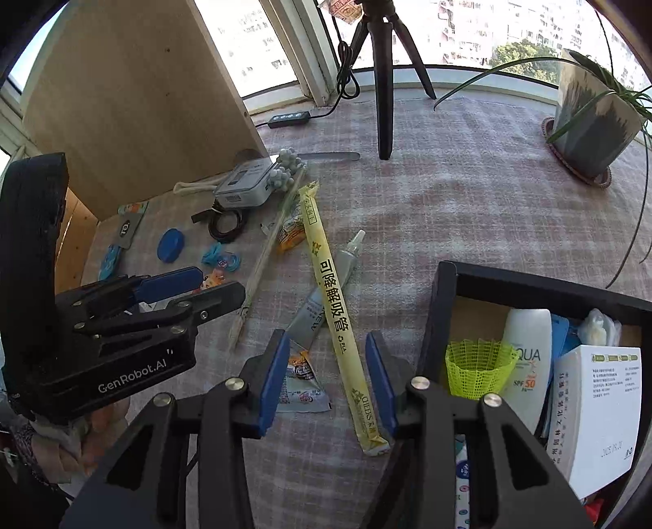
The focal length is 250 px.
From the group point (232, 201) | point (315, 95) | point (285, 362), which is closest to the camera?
point (285, 362)

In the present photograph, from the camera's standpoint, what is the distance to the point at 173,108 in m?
0.229

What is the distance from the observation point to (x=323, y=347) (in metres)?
0.214

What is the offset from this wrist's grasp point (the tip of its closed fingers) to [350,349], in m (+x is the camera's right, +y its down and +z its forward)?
(0.017, 0.025, 0.061)

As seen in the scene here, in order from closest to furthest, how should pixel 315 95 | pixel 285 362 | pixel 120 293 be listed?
1. pixel 285 362
2. pixel 120 293
3. pixel 315 95

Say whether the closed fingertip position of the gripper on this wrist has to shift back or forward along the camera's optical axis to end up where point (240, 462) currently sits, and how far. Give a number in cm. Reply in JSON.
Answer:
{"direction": "back", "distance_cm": 7.9}

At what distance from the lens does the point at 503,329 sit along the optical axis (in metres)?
0.171

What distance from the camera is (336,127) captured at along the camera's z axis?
300 mm

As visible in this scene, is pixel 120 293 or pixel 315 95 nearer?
pixel 120 293

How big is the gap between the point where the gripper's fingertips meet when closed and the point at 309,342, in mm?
92

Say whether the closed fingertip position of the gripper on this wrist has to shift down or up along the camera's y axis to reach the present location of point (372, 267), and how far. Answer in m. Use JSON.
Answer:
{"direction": "up", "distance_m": 0.041}

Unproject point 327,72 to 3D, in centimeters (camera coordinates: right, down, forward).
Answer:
(0.1, -29.4, 28.3)

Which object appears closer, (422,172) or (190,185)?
(422,172)

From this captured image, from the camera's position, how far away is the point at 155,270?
313 millimetres

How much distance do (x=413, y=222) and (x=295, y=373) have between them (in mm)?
175

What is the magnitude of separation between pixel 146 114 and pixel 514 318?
472 mm

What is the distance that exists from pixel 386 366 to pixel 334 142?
0.284 metres

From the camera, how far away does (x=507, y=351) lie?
138 mm

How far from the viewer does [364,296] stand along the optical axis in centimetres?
21.6

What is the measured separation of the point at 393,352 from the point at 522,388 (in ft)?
0.368

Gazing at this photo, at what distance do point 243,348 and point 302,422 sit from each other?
9.3 cm

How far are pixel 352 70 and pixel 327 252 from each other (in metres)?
0.319

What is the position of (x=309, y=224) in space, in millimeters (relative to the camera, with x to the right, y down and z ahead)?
(-16, -44, 225)

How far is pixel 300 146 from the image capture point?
0.304 m

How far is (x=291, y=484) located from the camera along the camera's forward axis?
0.573ft

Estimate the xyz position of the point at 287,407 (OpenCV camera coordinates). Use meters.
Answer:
(-0.036, 0.122, 0.201)

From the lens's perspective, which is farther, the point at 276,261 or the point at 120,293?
the point at 276,261
